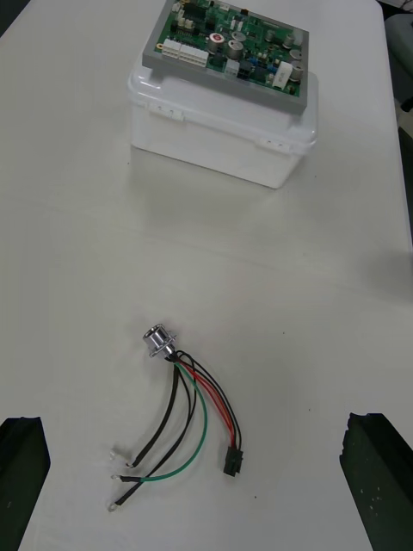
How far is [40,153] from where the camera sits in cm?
46.6

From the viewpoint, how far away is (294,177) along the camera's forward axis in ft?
1.790

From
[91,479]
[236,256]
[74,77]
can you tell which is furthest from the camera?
[74,77]

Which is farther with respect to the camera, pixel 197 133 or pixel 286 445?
pixel 197 133

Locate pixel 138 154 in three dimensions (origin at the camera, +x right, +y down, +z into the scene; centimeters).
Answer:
(-9.5, -17.7, 49.7)

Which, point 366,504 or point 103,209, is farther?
point 103,209

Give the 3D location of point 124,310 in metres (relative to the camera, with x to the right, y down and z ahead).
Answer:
(-0.092, 0.042, 0.394)

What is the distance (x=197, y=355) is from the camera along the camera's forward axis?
389 mm

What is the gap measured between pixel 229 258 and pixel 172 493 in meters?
0.275

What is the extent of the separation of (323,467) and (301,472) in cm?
2.8

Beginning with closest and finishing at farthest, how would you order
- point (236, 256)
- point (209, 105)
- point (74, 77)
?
1. point (209, 105)
2. point (236, 256)
3. point (74, 77)

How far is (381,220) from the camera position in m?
0.545

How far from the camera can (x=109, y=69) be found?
22.21 inches

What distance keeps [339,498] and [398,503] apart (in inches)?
13.68

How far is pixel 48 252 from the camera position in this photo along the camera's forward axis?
1.330 feet

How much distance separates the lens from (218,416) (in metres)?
0.366

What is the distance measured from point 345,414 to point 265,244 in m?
0.237

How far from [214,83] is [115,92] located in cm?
24.0

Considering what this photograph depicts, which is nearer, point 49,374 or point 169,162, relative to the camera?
point 49,374

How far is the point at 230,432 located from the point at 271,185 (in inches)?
13.70

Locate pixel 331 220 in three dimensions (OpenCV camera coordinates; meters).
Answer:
(0.198, -0.083, 0.522)

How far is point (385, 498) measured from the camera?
8.5 centimetres

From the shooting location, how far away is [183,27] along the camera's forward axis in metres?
0.408
